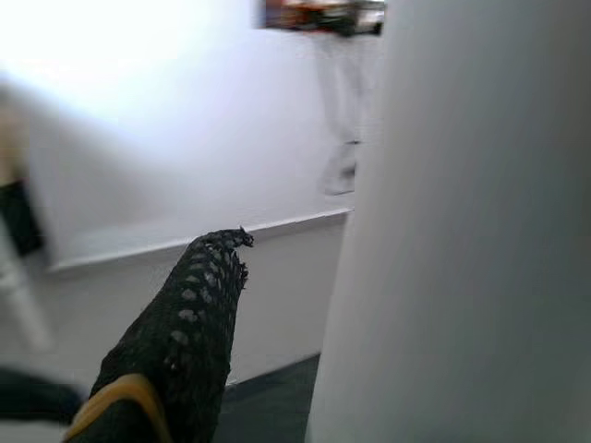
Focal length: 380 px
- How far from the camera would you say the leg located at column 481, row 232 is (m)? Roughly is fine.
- Its depth is about 0.04 m.
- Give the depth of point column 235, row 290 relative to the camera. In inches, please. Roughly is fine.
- Roughly 3 in from the viewpoint.
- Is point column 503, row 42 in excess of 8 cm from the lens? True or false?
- false
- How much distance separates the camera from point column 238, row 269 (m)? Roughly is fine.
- It's 0.09 m away.
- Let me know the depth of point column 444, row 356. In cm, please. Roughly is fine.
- About 5 cm from the camera.
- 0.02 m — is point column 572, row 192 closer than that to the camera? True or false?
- false
